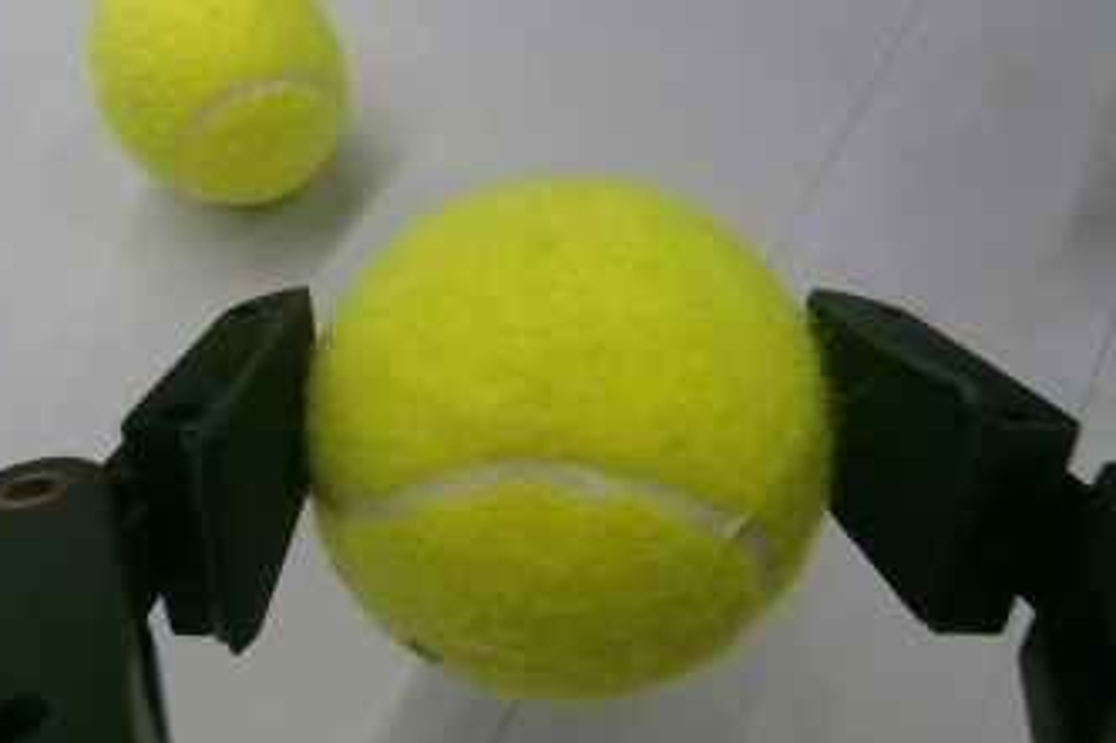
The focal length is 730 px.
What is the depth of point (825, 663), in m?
0.170
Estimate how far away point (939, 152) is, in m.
0.238
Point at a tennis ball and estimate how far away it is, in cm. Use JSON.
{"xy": [566, 425], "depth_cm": 8.0}
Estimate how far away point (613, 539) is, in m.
0.081
